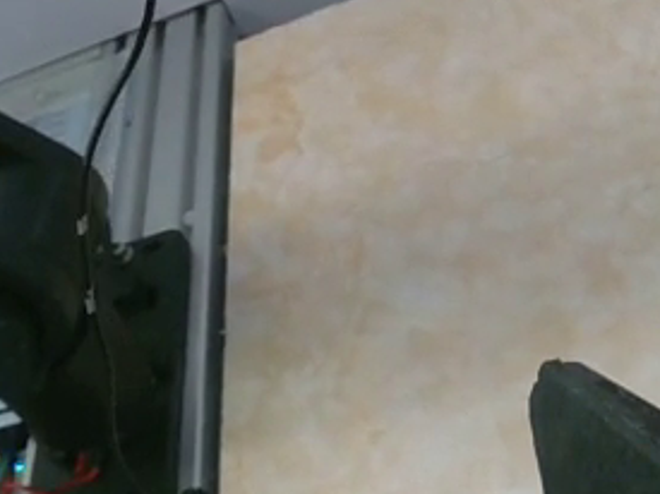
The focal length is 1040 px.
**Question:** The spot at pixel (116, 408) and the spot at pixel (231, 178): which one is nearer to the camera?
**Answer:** the spot at pixel (116, 408)

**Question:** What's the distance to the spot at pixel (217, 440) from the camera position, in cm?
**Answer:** around 45.0 cm

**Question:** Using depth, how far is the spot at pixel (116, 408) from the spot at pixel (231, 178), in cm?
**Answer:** around 16.1 cm

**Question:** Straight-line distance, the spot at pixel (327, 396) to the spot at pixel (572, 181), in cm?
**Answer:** around 14.4 cm

